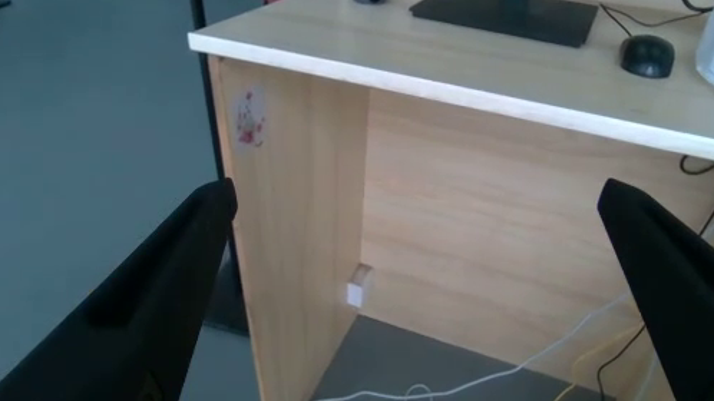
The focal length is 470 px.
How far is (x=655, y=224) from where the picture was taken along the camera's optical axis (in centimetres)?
10.5

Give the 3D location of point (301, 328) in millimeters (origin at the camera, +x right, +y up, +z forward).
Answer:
(-128, -297, 1066)

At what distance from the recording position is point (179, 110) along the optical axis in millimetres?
2469

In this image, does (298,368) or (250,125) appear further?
(298,368)

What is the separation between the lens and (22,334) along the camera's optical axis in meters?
1.54

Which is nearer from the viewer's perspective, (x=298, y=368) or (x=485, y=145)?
(x=485, y=145)

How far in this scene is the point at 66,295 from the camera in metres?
1.64

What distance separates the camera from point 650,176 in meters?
0.84

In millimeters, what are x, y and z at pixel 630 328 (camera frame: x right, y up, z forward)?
(629, -298, 1034)

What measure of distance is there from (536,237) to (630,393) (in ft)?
1.49

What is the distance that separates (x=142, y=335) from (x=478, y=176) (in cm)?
95.3

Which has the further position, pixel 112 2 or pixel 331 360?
pixel 112 2

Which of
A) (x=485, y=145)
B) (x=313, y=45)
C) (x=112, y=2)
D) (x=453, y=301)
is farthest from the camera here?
(x=112, y=2)

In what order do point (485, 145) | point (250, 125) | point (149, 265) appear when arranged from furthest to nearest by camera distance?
point (485, 145) > point (250, 125) > point (149, 265)

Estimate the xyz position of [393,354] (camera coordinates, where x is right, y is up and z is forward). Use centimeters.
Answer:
(9.8, -42.9, 127.0)

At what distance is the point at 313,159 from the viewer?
32.86 inches

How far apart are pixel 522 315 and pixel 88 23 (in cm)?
340.3

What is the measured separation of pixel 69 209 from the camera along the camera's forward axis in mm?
1956

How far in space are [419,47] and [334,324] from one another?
34.92 inches

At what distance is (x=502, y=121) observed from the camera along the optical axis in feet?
2.94

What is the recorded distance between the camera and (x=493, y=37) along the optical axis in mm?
562

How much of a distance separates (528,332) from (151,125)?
2025 millimetres

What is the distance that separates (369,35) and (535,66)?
189 millimetres
